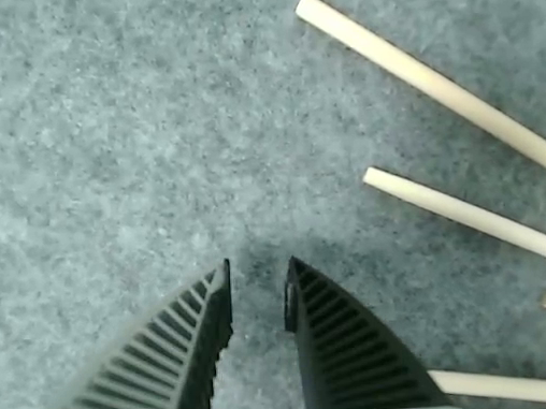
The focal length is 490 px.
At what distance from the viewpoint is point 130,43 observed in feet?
0.382

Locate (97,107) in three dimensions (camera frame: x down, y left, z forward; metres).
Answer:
(-0.023, 0.042, 0.118)

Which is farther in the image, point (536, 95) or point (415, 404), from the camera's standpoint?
point (536, 95)

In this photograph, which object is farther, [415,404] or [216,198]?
[216,198]

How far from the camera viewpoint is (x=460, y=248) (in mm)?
125

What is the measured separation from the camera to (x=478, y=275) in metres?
0.126

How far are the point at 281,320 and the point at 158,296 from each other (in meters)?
0.032

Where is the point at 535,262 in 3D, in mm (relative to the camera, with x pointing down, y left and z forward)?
(15, -67, 126)

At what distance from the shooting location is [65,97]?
0.385 feet

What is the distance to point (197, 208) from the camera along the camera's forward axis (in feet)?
0.398

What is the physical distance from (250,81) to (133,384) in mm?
72

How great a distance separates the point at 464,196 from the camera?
123 mm

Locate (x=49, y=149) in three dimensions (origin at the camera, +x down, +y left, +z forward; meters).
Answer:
(-0.013, 0.054, 0.118)

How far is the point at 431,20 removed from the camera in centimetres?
11.7

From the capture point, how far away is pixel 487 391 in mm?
125

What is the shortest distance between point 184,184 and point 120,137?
0.061 feet

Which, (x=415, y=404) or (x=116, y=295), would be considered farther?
(x=116, y=295)

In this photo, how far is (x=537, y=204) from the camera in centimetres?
12.4

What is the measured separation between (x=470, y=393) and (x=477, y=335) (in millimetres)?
15

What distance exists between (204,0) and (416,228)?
0.247 ft

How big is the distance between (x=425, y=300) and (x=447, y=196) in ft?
0.090
